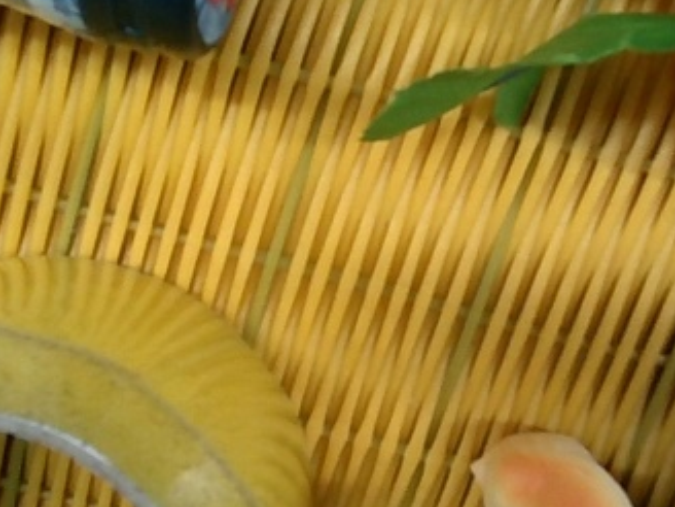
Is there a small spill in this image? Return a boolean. false
